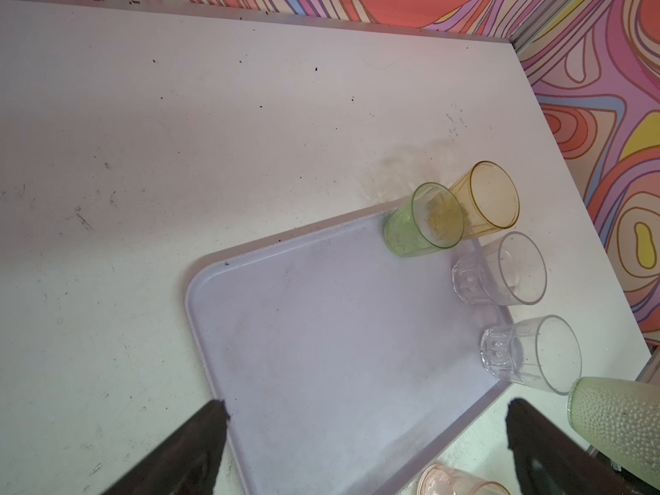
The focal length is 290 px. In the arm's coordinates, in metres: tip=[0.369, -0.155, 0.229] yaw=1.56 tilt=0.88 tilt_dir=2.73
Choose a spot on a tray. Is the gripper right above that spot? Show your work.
Tray: at (336, 330)
Where the gripper would land: (266, 379)
Error right in the picture ≈ 0.070 m
Error up in the picture ≈ 0.045 m
Picture right, in the arm's axes = (cos(yaw), sin(yaw)) = (cos(1.56), sin(1.56)) = (0.011, 1.000)
Picture up, in the arm's axes = (-sin(yaw), cos(yaw)) = (-1.000, 0.011)
Move = error right * picture right + error up * picture up = 0.070 * (0.011, 1.000) + 0.045 * (-1.000, 0.011) = (-0.044, 0.070) m
Goal = tip + move = (0.369, -0.155) + (-0.044, 0.070) = (0.325, -0.085) m
Distance to move = sqrt((-0.044)^2 + 0.070^2) = 0.083 m
Lined up (within 0.02 m)? 0.083 >= 0.02, so no
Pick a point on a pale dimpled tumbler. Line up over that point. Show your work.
Pale dimpled tumbler: at (632, 418)
Where the gripper would land: (266, 379)
Error right in the picture ≈ 0.252 m
Error up in the picture ≈ -0.025 m
Picture right, in the arm's axes = (cos(yaw), sin(yaw)) = (cos(1.56), sin(1.56)) = (0.011, 1.000)
Picture up, in the arm's axes = (-sin(yaw), cos(yaw)) = (-1.000, 0.011)
Move = error right * picture right + error up * picture up = 0.252 * (0.011, 1.000) + (-0.025) * (-1.000, 0.011) = (0.028, 0.252) m
Goal = tip + move = (0.369, -0.155) + (0.028, 0.252) = (0.397, 0.097) m
Distance to move = sqrt(0.028^2 + 0.252^2) = 0.254 m
Already lined up (within 0.02 m)? 0.254 >= 0.02, so no
